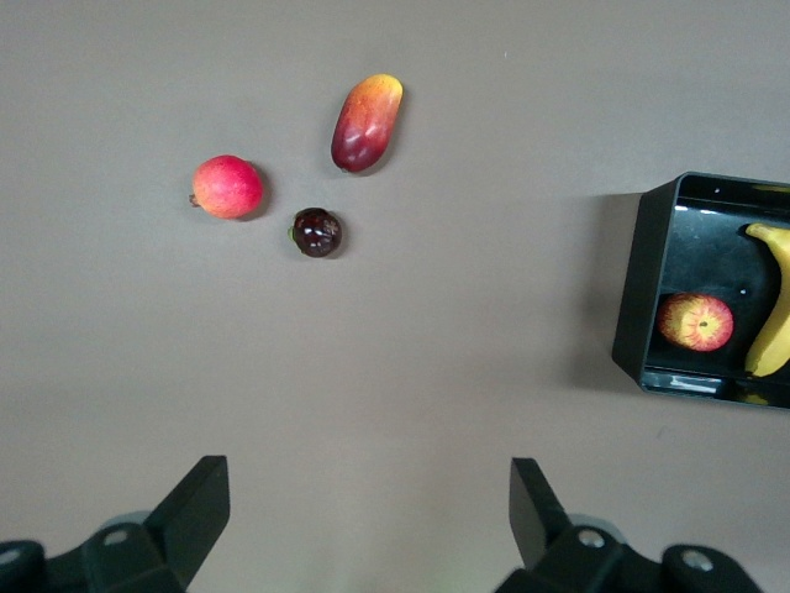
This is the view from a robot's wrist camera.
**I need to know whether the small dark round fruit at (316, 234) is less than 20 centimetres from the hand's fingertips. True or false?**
false

